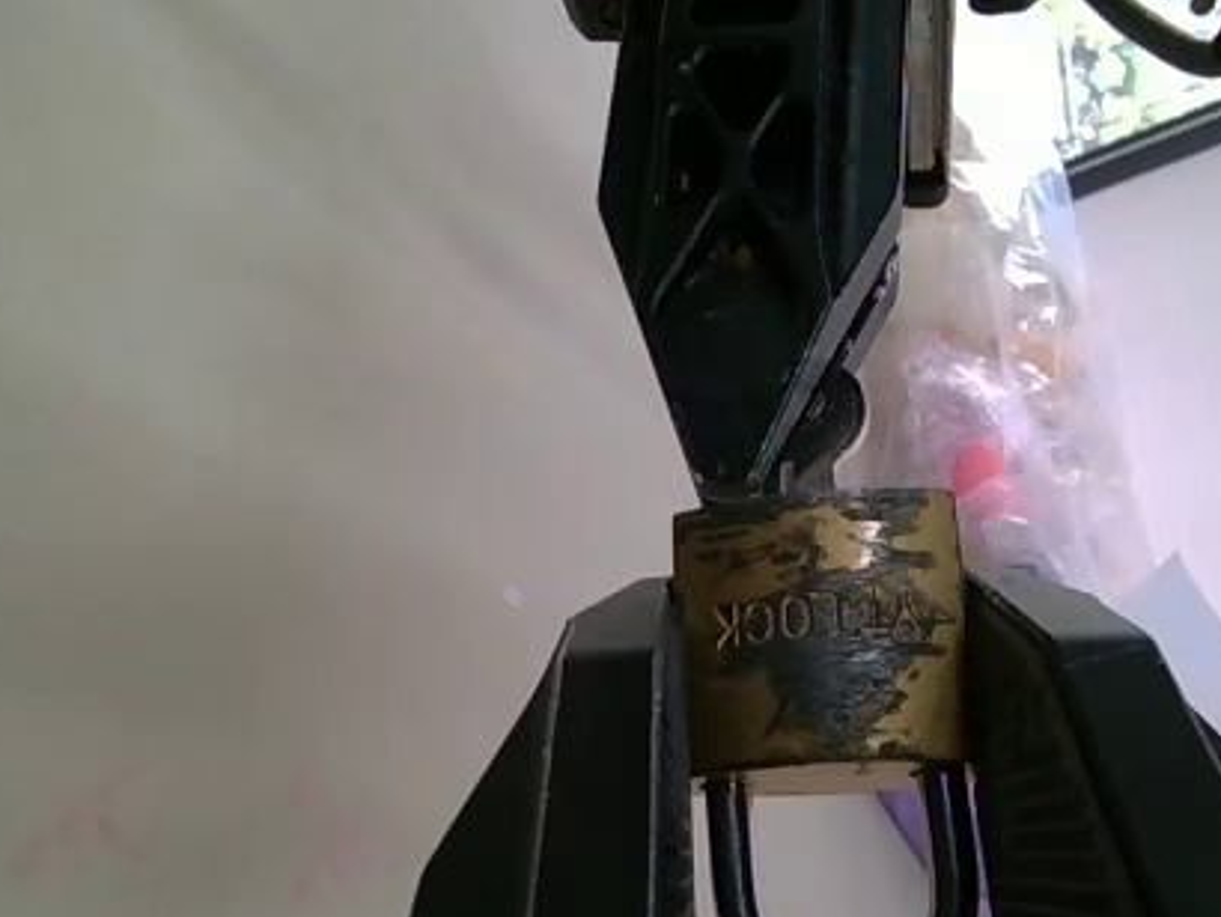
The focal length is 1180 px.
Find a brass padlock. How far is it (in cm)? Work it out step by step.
Position in the image: (820, 632)
Opposite edges: (810, 498), (832, 762)
Span in pixels = sqrt((832 - 810)^2 + (762 - 498)^2) = 265 px
Physical span ≈ 2.1 cm
Depth = focal length * physical span / span in pixels = 1180 * 2.1 / 265 = 9.4 cm
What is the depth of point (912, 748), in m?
0.087
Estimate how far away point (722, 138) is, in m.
0.102
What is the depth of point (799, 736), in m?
0.088
